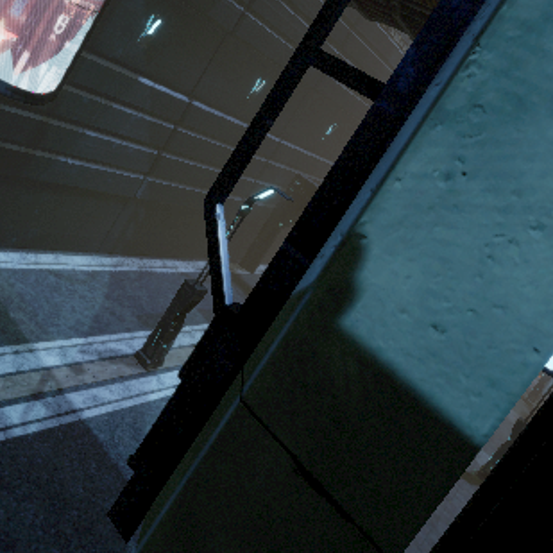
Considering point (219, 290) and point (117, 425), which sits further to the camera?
point (117, 425)

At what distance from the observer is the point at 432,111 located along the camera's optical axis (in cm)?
210

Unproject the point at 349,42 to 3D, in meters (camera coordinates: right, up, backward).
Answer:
(2.88, 9.13, -21.16)

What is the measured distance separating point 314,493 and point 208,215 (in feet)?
4.45

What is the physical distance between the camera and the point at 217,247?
294 centimetres

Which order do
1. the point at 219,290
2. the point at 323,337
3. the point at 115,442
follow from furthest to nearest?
1. the point at 115,442
2. the point at 219,290
3. the point at 323,337

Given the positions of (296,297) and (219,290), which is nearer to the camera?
(296,297)

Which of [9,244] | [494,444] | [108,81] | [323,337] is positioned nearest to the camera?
[323,337]

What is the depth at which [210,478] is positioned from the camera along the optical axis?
2537 millimetres

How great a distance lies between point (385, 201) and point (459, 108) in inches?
16.9

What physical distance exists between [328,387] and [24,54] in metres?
12.4

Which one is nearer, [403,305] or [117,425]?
[403,305]

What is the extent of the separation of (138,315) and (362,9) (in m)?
10.4

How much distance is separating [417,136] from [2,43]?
12033mm

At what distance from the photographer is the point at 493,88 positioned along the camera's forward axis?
1984 millimetres

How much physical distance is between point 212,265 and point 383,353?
3.60 feet

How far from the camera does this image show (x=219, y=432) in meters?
2.53

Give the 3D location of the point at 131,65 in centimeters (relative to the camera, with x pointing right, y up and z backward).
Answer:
(-391, 568, -1445)

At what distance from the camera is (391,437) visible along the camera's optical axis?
2183mm

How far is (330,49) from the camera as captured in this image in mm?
20495

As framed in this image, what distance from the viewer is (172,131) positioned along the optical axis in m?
17.3

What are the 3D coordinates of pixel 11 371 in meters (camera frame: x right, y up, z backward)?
(-5.44, -1.86, -12.05)

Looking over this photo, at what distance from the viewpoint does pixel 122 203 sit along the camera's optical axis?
58.7 ft
